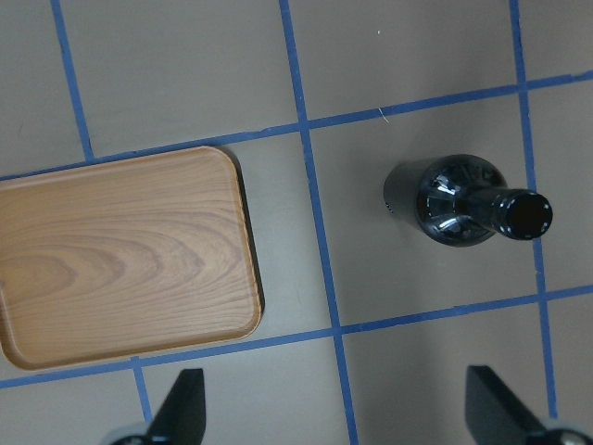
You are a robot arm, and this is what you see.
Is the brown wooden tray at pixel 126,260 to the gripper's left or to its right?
left

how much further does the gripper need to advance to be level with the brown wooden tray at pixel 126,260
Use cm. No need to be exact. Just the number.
33

